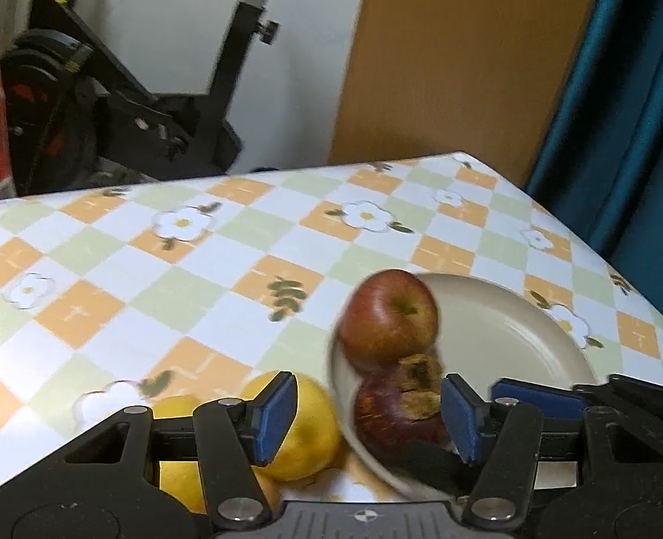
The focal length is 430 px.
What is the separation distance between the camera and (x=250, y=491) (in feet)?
0.217

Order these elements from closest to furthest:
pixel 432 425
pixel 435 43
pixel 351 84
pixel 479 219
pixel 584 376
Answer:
pixel 432 425 < pixel 584 376 < pixel 479 219 < pixel 435 43 < pixel 351 84

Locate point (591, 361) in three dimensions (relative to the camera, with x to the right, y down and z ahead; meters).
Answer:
(0.225, 0.080, 0.321)

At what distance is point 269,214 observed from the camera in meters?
0.417

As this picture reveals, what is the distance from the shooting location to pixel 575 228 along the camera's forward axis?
62.8 cm

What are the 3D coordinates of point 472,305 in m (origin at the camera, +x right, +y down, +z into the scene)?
(0.115, 0.029, 0.339)

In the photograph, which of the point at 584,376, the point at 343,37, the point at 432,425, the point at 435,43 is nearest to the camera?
the point at 432,425

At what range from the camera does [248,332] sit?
0.299m

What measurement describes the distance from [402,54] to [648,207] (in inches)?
15.43

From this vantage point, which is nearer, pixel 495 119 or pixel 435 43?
pixel 435 43

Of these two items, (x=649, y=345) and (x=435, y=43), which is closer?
(x=649, y=345)

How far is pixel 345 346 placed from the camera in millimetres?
264

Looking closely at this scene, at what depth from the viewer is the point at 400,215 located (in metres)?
0.452

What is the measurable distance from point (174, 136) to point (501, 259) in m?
0.834

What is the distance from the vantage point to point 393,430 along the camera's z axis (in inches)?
7.95

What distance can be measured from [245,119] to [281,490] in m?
1.177

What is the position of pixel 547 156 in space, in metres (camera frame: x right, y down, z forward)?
(0.338, -0.182, 0.605)

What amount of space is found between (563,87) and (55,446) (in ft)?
2.342

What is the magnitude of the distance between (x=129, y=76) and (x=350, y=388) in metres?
0.976

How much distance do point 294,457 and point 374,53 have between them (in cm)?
53.3

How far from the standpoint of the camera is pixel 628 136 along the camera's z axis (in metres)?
0.501

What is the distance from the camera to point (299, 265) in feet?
1.190
